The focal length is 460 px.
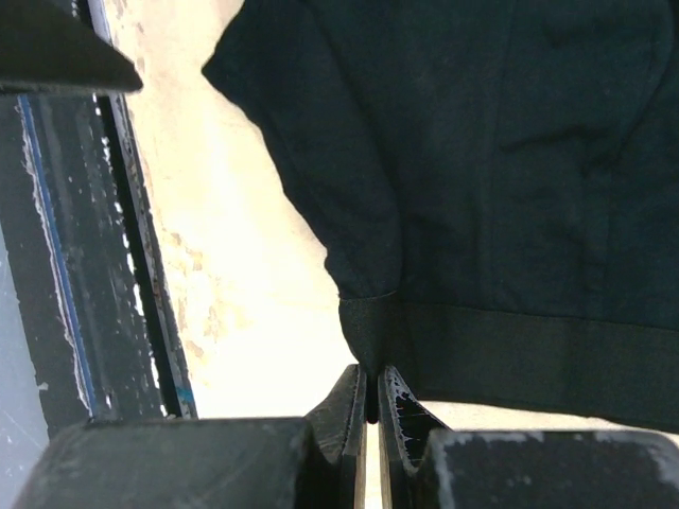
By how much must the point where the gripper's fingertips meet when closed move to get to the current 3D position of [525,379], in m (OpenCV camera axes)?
(0.067, 0.014, 0.040)

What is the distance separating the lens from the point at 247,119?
0.800 feet

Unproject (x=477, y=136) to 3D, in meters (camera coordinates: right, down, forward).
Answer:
(0.057, -0.048, 0.184)

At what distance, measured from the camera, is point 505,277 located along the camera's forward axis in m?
0.184

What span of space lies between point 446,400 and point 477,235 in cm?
7.5

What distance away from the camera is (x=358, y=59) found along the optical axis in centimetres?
20.3

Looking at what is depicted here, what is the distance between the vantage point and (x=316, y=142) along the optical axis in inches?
8.10

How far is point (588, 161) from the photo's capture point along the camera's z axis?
0.166m

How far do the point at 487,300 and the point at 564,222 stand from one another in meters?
0.044

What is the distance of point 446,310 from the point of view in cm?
19.6

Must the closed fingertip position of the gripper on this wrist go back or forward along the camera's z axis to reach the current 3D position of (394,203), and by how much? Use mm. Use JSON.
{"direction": "forward", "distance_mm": 53}

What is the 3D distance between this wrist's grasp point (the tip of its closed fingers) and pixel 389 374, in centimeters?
2.1

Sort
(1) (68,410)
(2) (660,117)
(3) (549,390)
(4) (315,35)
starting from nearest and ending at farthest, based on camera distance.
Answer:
(2) (660,117)
(3) (549,390)
(4) (315,35)
(1) (68,410)

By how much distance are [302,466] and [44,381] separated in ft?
1.200

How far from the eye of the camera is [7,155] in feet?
1.065

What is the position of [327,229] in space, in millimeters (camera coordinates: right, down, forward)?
(-5, -11, 208)

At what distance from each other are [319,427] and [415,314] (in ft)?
0.397

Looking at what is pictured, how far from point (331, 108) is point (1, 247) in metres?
0.273

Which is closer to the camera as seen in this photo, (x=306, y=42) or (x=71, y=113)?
(x=306, y=42)

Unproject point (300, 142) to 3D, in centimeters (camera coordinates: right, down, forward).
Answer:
(-1.7, -5.0, 20.8)

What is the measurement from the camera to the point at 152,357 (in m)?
0.291

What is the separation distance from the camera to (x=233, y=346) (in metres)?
0.264

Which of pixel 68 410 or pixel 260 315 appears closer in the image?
pixel 260 315

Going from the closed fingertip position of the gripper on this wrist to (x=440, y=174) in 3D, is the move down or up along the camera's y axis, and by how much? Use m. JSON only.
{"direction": "up", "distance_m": 0.072}

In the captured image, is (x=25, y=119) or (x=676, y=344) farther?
(x=25, y=119)

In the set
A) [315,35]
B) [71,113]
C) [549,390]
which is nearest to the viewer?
[549,390]

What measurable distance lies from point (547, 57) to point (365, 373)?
0.137 m
